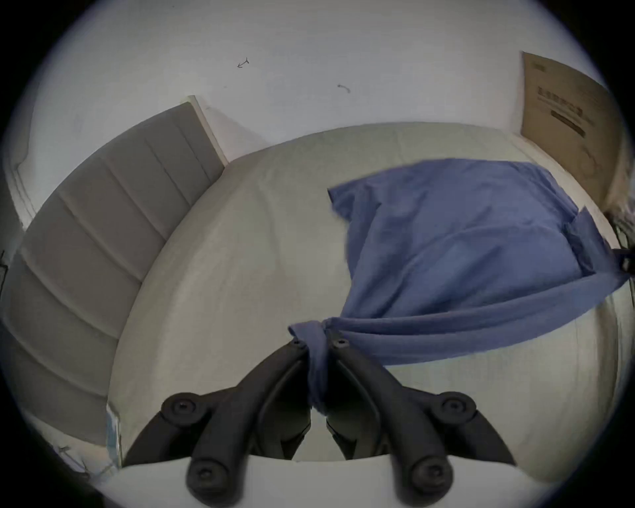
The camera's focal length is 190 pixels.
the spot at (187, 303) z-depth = 0.243 m.
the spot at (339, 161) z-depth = 0.404 m.
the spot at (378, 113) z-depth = 0.572 m.
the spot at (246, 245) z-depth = 0.289 m.
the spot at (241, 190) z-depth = 0.452 m.
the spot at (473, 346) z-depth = 0.115 m.
